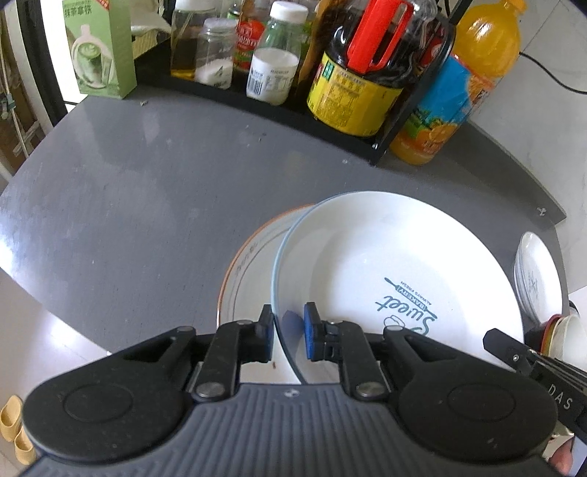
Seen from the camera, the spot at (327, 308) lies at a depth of 6.8 inches.
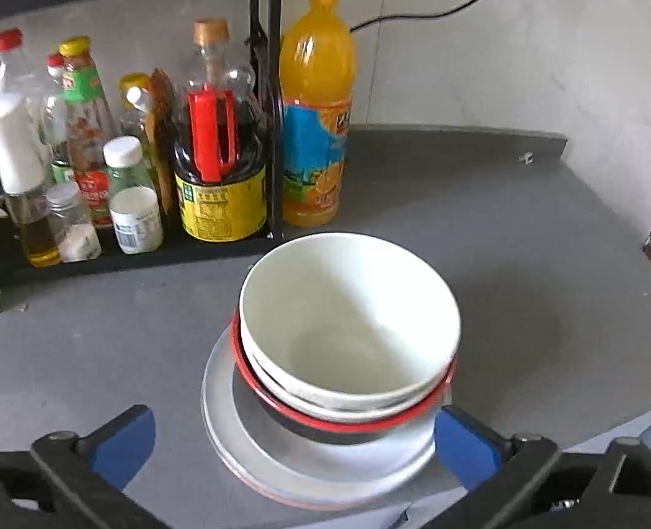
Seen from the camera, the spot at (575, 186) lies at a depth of 29.3 inches.
